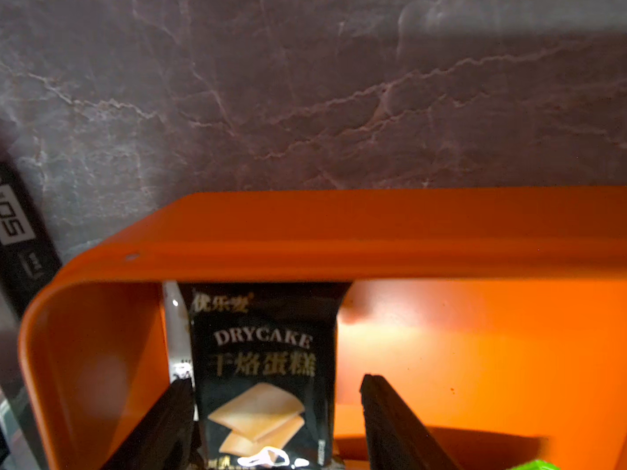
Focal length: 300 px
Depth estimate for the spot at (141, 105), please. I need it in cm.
9.4 cm
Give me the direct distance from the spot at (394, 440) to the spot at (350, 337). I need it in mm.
46 mm
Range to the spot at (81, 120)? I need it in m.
0.095 m
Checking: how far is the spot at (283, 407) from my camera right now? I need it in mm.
82 mm
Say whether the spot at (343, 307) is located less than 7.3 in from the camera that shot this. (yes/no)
yes
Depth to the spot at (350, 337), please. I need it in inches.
4.7 in
